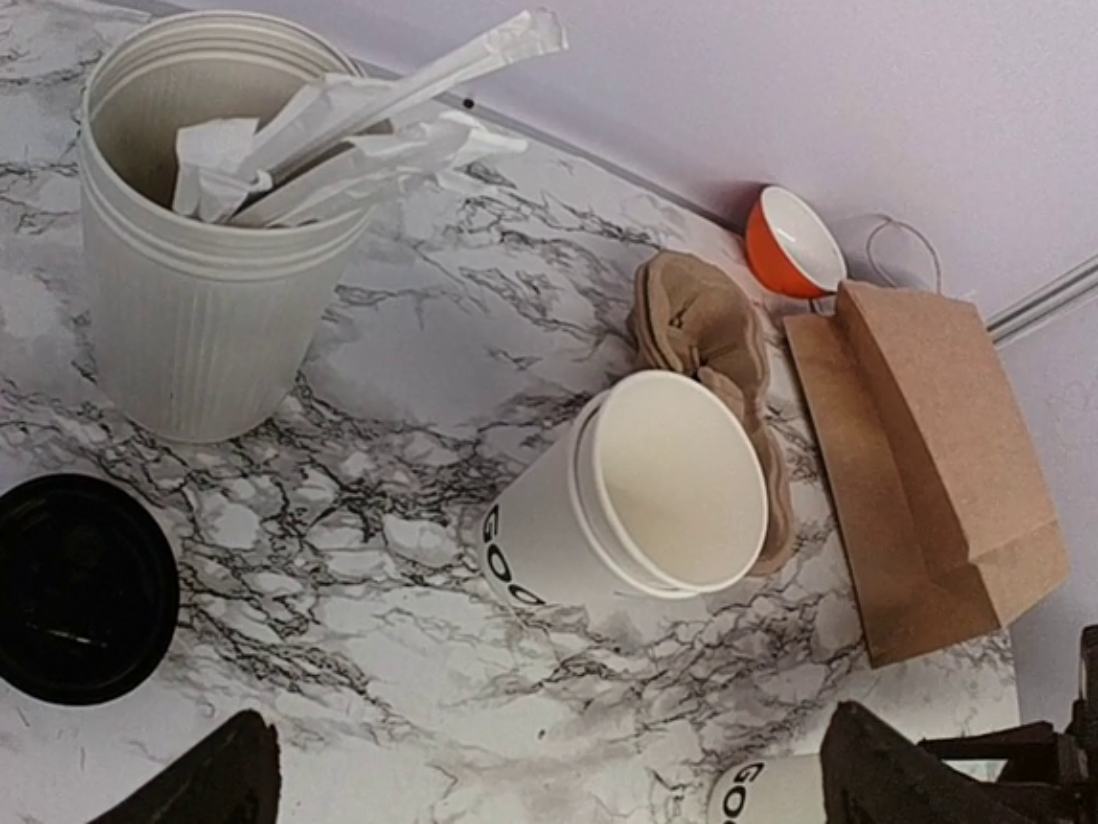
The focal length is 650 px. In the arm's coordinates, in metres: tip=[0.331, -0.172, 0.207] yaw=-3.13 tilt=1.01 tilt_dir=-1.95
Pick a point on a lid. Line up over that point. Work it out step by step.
Lid: pixel (68, 579)
Where the gripper would land: (310, 721)
Offset right in the picture ≈ -0.111 m
Offset up in the picture ≈ 0.042 m
Picture right, in the arm's axes = (cos(yaw), sin(yaw)) = (cos(-3.13), sin(-3.13)) = (-1.000, -0.012)
Picture up, in the arm's axes = (-sin(yaw), cos(yaw)) = (0.012, -1.000)
Move = offset right × picture right + offset up × picture up = -0.111 × (-1.000, -0.012) + 0.042 × (0.012, -1.000) = (0.112, -0.041) m
Goal = tip + move = (0.331, -0.172) + (0.112, -0.041) = (0.443, -0.213) m
Length of the move = √(0.112² + (-0.041)²) = 0.119 m
Lined up before the move (within 0.02 m)? 0.119 ≥ 0.02, so no
